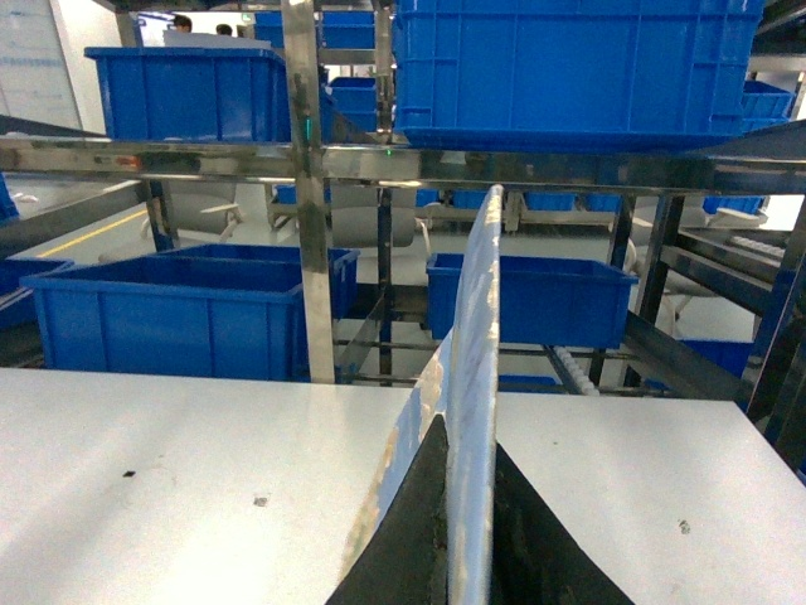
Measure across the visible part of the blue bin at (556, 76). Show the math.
Physical size ≈ 40.0 cm
Opposite edges: (397, 76), (744, 76)
Size in the image = 744 - 397 = 347 px
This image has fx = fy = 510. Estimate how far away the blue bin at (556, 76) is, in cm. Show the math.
Distance from the camera = focal length · physical size / size in the image = 510 · 40.0 / 347 = 58.8 cm
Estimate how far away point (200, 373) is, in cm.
86.7
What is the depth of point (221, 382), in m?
0.773
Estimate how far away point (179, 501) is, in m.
0.568
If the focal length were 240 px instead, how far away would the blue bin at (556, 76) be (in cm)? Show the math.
Distance from the camera = focal length · physical size / size in the image = 240 · 40.0 / 347 = 27.7 cm
